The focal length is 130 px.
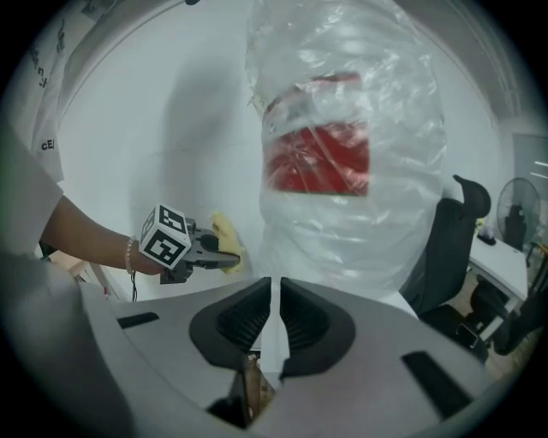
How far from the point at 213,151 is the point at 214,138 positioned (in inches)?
1.37

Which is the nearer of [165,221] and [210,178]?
[165,221]

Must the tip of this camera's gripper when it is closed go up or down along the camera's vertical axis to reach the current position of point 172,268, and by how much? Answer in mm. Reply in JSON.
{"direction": "down", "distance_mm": 37}

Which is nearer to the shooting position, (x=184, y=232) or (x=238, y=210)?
(x=184, y=232)

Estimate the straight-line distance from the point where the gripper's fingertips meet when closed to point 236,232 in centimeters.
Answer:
24.7

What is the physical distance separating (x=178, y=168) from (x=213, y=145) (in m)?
0.120

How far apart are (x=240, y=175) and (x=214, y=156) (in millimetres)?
84

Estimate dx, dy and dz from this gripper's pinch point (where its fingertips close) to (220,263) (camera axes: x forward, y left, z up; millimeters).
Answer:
(146, 108, -45)

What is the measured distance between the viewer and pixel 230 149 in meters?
0.282

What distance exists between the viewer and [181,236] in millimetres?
179

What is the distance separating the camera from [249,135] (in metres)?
0.274

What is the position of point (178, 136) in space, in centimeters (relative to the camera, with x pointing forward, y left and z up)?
(26.6, 26.0, 21.9)

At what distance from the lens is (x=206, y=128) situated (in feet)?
0.870

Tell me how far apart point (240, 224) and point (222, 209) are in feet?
0.203

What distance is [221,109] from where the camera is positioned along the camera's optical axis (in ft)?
0.829

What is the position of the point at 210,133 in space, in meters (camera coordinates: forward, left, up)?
(0.269, 0.161, 0.209)

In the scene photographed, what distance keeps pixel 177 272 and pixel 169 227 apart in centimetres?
10.3

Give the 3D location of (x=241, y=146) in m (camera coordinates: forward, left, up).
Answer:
(0.281, 0.081, 0.170)

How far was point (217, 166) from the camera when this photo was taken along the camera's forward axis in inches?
11.53

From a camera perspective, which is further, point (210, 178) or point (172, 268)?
point (210, 178)

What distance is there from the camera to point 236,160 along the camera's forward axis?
0.290m

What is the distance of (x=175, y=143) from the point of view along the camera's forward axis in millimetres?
271

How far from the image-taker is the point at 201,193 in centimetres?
31.1

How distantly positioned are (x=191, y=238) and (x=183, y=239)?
0.060m
